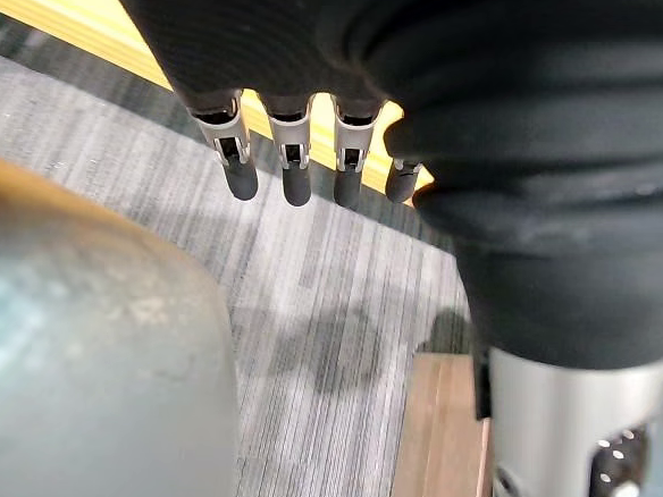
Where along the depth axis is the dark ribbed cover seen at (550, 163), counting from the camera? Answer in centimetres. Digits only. 4.9
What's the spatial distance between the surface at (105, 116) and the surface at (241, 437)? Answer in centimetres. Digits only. 51.1
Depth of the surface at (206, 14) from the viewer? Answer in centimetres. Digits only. 6.6
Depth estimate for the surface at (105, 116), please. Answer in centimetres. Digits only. 51.0
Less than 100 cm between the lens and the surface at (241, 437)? yes
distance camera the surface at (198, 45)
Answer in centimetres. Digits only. 7.5
